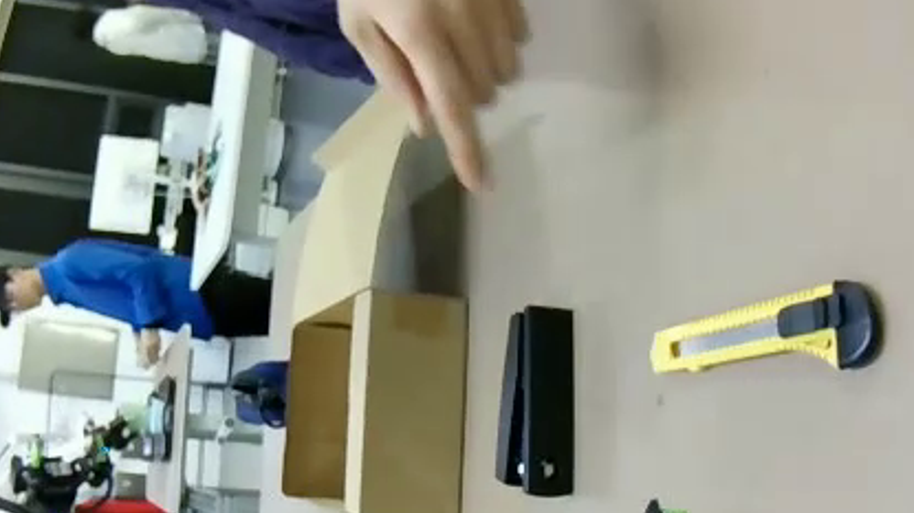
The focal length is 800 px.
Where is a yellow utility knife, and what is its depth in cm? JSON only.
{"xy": [829, 322], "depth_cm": 31.0}
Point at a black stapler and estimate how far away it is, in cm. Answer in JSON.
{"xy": [534, 412], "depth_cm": 49.2}
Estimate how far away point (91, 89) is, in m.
6.08
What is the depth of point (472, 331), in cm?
64.6
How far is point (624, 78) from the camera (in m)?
0.48
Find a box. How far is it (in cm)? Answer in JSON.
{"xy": [377, 366], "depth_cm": 61.7}
